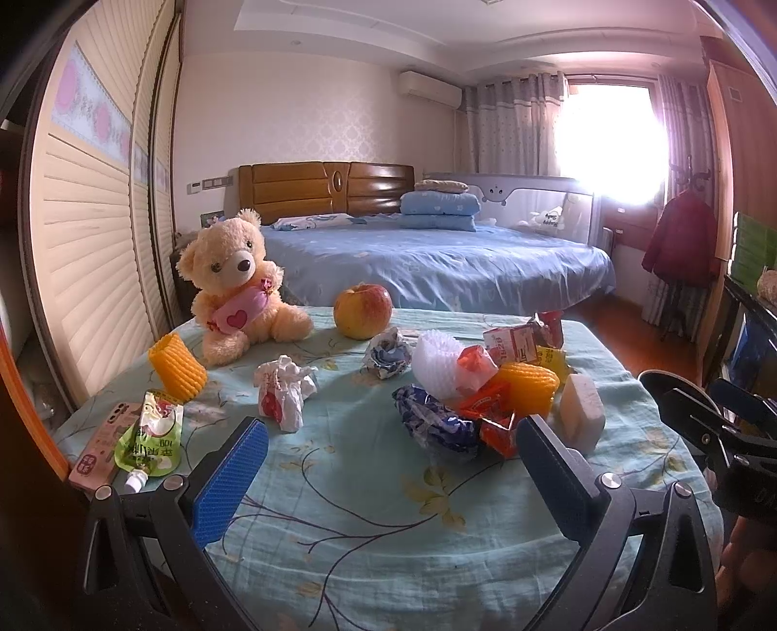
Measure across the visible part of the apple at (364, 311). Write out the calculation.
True size ~ 10.2 cm
Opposite edges: (334, 321), (391, 303)
Size in pixels = sqrt((391 - 334)**2 + (321 - 303)**2) = 60 px
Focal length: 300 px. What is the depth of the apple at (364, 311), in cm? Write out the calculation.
Distance from the camera = focal length * true size / size in pixels = 300 * 10.2 / 60 = 51.0 cm
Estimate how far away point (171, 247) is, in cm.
172.8
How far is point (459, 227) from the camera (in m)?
1.882
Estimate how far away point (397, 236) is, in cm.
148.0
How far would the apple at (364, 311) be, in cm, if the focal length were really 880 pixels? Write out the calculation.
Distance from the camera = focal length * true size / size in pixels = 880 * 10.2 / 60 = 149.6 cm
